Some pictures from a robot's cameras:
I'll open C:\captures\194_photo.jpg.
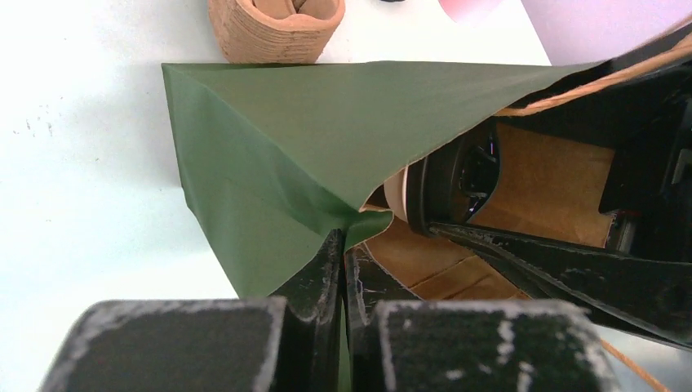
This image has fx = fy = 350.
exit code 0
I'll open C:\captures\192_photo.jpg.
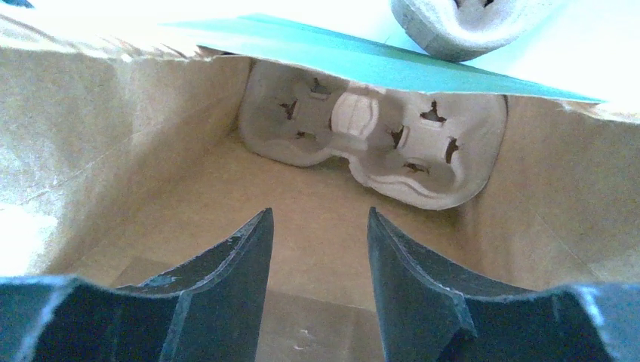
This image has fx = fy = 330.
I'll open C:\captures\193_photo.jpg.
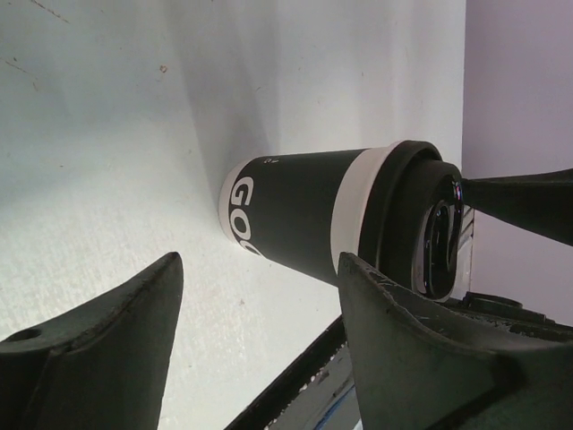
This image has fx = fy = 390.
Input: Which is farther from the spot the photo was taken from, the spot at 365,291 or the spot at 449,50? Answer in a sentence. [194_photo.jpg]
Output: My answer is the spot at 449,50.
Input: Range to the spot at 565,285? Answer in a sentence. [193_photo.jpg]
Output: The spot at 565,285 sits about 673 mm away.
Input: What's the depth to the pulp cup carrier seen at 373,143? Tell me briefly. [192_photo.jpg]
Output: Maybe 276 mm.
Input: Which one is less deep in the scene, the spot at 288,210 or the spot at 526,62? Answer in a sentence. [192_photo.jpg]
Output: The spot at 288,210 is closer to the camera.
